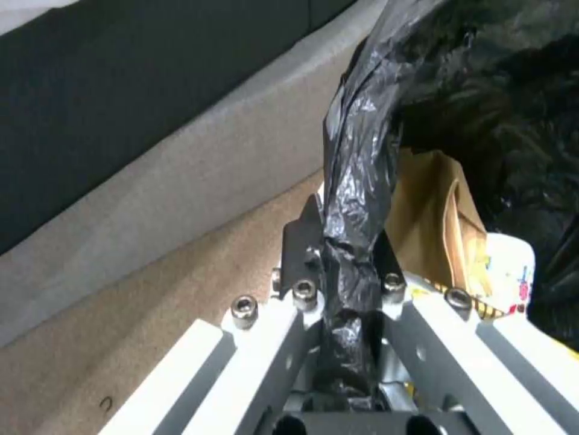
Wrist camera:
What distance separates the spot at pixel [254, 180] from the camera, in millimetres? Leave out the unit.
411

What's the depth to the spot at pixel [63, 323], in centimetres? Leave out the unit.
35.4

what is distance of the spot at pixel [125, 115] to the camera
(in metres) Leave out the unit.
0.270

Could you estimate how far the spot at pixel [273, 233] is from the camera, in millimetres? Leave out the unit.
418

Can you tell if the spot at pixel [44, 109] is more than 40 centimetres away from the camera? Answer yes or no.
no

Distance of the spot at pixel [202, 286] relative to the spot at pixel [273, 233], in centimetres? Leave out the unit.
10.9

